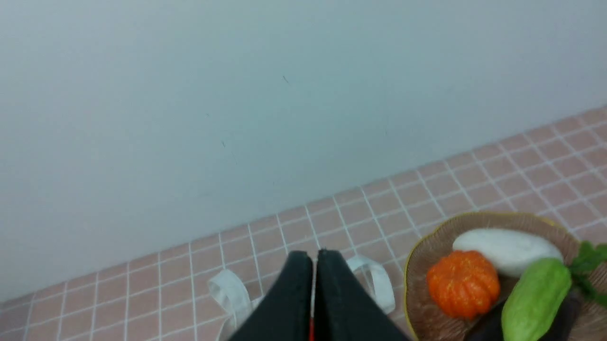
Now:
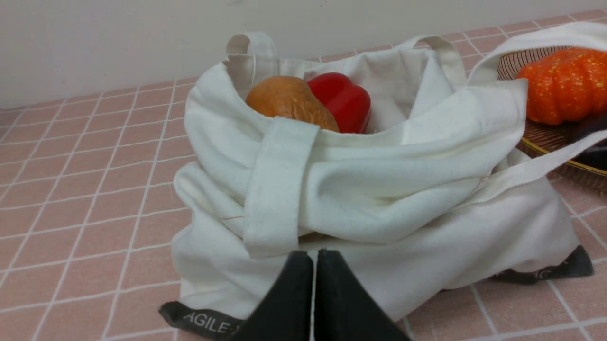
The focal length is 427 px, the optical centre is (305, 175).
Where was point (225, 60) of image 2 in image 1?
out of view
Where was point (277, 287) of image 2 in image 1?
on the gripper
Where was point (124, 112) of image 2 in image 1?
[121, 301]
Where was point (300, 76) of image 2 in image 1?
hidden
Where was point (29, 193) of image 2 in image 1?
out of view
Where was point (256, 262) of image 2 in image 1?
out of view
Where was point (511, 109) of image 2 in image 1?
out of view
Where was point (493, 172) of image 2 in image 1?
out of view
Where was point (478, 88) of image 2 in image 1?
out of view
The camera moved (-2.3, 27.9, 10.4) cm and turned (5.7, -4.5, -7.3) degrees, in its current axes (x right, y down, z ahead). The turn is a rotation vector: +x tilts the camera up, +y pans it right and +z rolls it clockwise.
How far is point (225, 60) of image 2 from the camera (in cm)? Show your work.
Same point in image 1: out of view, so can't triangulate
Depth ≈ 29.1 cm
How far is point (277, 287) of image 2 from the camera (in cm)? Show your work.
Same point in image 1: it moves with the camera, so can't triangulate
Depth ≈ 9.2 cm
